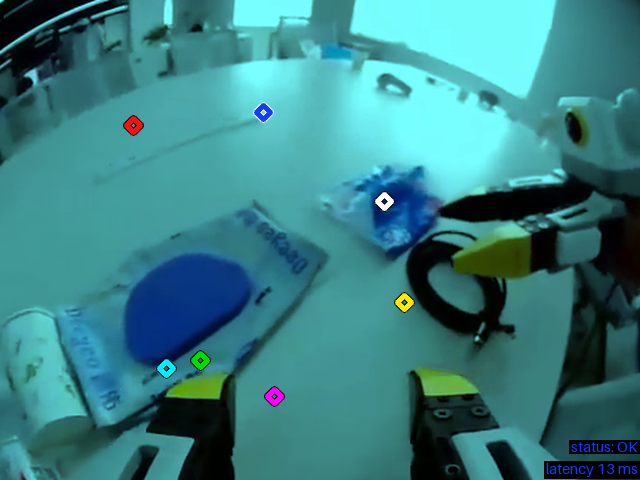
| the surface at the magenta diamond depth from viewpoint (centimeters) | 15.4 |
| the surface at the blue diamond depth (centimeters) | 47.1 |
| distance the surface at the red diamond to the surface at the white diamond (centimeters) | 50.9 |
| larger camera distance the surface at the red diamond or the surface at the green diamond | surface at the red diamond |
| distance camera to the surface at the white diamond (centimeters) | 27.6 |
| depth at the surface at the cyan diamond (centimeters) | 14.6 |
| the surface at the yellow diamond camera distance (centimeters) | 21.8 |
